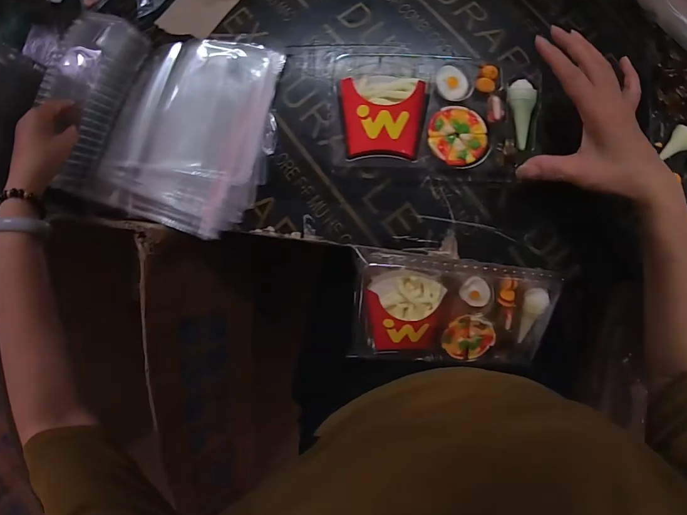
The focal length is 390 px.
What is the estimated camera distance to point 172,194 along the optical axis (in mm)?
378

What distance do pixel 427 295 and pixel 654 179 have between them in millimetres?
238

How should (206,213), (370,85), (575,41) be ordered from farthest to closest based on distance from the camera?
1. (206,213)
2. (370,85)
3. (575,41)

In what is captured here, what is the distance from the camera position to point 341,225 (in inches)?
14.34

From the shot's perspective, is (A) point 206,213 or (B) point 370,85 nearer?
(B) point 370,85

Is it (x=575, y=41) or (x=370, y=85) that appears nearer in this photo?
(x=575, y=41)

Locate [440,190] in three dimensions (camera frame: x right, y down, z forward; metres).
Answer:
(0.090, -0.063, 0.347)

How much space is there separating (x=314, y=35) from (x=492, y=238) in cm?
27.7

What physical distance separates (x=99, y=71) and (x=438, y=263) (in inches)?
16.67

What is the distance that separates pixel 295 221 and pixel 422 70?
19.4 cm

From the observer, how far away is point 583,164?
0.25 m

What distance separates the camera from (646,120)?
0.30 metres

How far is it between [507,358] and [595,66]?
31.3cm

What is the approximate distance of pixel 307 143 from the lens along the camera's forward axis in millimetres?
363

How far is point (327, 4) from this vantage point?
352 mm

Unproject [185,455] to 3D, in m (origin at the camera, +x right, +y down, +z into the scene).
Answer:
(-0.211, 0.248, 0.415)

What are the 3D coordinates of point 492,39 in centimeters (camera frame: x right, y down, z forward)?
(14.7, -22.9, 33.0)

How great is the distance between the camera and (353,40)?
1.151ft

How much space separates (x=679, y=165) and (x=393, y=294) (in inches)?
14.16

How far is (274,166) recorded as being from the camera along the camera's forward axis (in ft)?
1.21

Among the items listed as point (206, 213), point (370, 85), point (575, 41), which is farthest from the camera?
point (206, 213)

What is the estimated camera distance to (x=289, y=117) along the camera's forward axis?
1.187 feet
